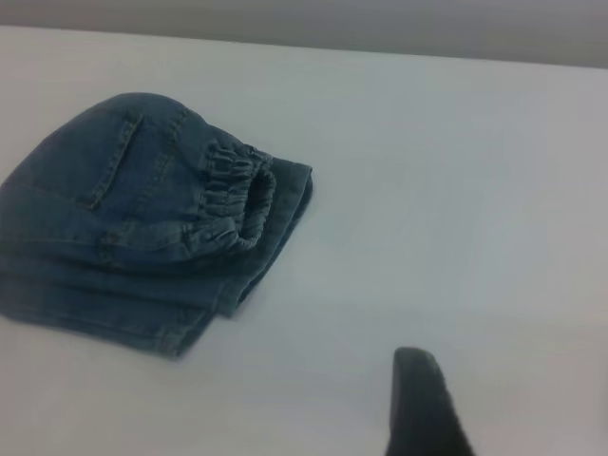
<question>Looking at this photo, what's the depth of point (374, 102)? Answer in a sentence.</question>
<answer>It's about 26.7 inches away.</answer>
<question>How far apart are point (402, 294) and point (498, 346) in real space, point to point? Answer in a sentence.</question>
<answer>It comes to 3.4 inches.</answer>
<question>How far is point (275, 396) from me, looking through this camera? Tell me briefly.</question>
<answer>Roughly 17.7 inches from the viewpoint.</answer>
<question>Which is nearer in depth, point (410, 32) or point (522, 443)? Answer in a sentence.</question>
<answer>It looks like point (522, 443) is nearer.</answer>
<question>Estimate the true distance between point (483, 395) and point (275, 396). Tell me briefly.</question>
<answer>Straight line: 6.3 inches.</answer>
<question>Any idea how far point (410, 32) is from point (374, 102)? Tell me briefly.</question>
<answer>roughly 5.5 inches</answer>
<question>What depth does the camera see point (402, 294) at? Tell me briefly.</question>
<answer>Maybe 19.9 inches.</answer>
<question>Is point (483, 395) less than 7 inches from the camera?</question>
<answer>no</answer>
